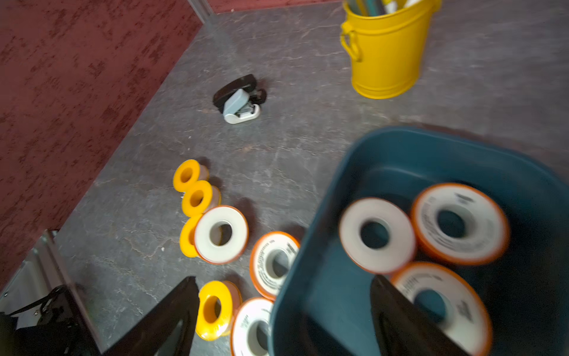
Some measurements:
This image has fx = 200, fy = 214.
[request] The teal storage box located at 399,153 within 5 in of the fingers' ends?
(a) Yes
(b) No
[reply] (b)
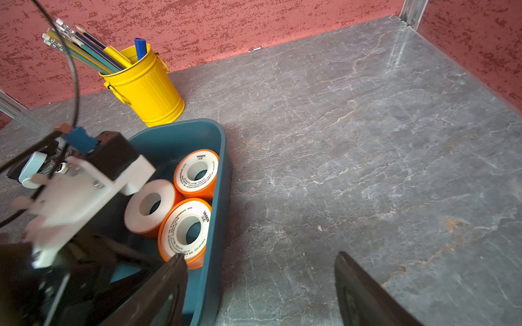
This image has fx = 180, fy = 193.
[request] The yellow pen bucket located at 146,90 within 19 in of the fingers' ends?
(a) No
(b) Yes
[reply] (b)
